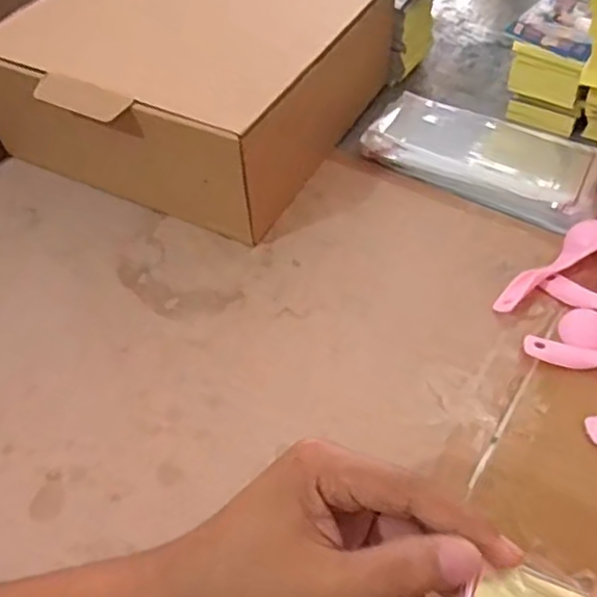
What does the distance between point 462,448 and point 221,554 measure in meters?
0.179

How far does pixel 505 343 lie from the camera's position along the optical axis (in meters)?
0.455

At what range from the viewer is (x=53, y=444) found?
41.8 cm

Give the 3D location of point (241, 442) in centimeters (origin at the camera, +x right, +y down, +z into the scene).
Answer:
(-3.4, 8.7, 41.4)

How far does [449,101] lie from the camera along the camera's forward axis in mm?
655

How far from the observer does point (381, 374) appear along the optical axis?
443 millimetres

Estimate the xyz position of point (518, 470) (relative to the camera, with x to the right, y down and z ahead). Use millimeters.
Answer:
(128, 100, 394)

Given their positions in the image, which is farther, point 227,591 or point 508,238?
point 508,238

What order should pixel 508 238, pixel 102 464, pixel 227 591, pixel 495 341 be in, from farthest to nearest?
1. pixel 508 238
2. pixel 495 341
3. pixel 102 464
4. pixel 227 591

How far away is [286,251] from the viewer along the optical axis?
51.5 centimetres

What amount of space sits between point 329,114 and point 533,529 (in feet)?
1.165

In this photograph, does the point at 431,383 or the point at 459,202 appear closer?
the point at 431,383

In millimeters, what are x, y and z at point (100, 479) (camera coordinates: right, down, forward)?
(-117, 107, 404)

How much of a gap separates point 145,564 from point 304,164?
350 mm

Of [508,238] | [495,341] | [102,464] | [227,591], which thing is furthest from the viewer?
[508,238]

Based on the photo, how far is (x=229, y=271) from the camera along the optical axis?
0.502 meters

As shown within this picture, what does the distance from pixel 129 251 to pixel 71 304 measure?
65mm

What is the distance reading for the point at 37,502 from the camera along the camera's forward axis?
39.6 cm

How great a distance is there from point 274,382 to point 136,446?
0.306 feet

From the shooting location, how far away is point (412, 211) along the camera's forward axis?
0.547m

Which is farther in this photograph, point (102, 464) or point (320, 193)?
point (320, 193)

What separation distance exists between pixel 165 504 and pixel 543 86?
1.514ft

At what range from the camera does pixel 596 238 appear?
492mm
